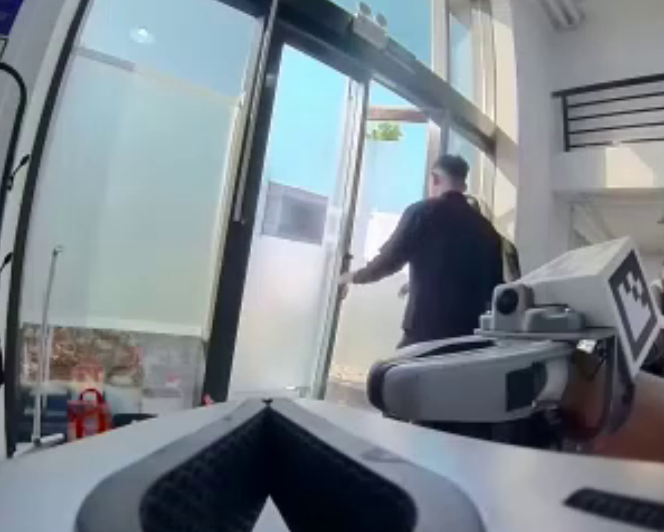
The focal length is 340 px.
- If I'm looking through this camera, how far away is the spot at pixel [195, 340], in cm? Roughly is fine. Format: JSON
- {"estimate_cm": 170}
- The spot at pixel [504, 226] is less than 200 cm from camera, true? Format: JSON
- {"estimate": false}
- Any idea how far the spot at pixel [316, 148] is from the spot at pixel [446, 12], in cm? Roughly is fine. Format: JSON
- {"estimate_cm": 236}
